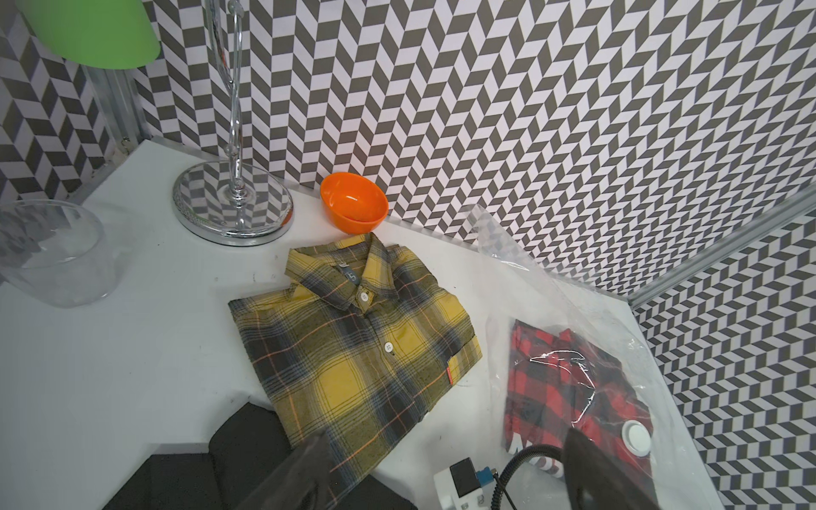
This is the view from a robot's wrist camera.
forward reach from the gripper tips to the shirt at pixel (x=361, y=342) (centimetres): 22
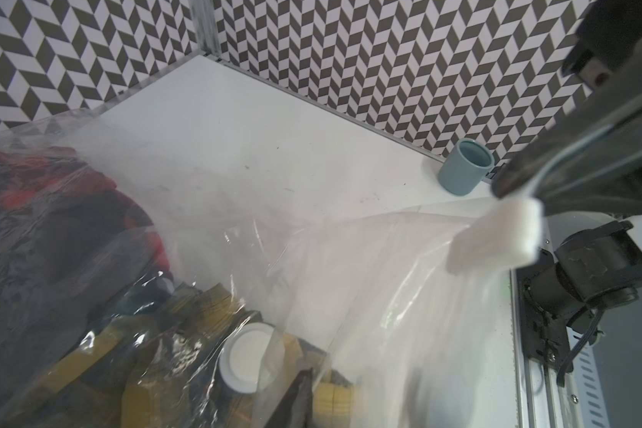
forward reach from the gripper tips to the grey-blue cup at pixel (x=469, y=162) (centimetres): 37
